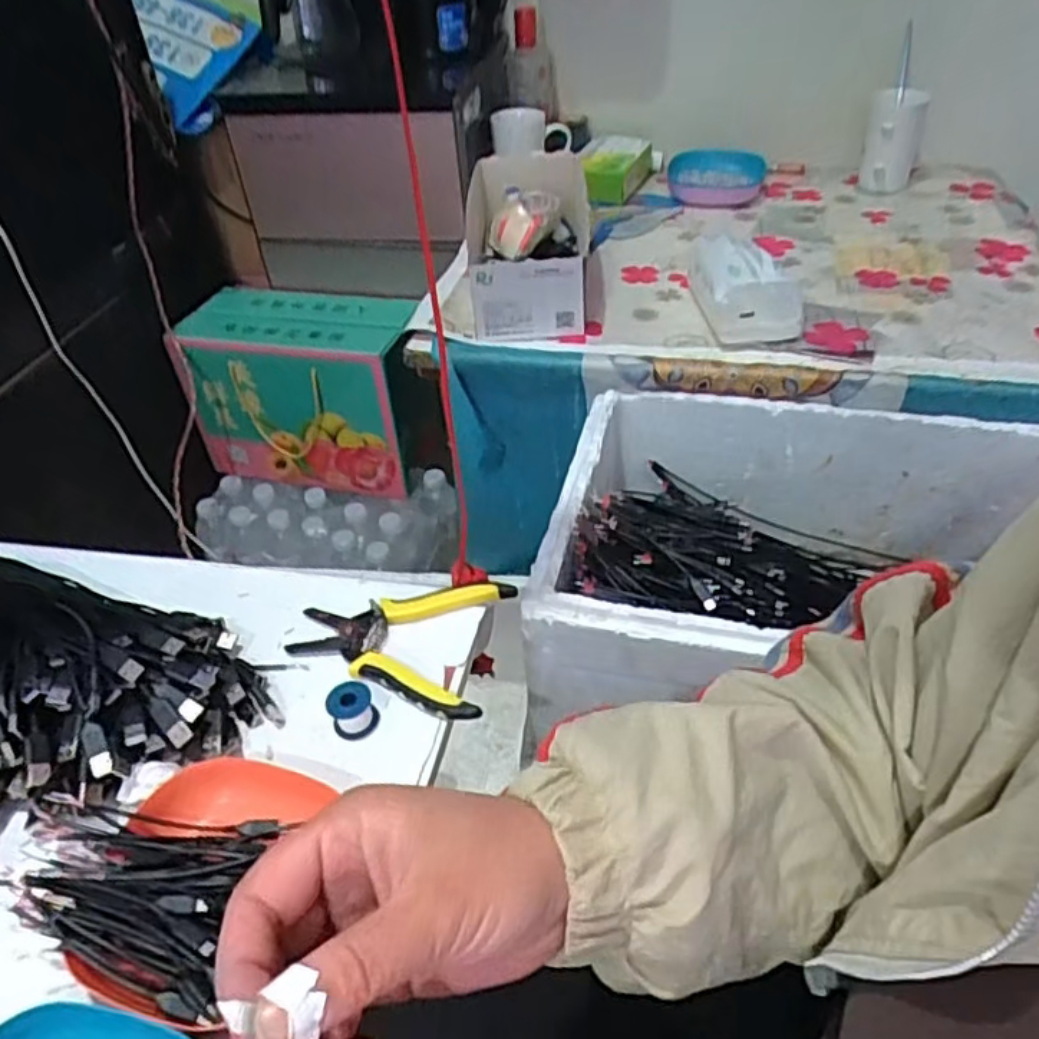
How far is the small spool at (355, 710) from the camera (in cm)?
54.3
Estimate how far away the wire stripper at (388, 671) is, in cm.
59.5
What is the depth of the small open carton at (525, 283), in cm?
93.9
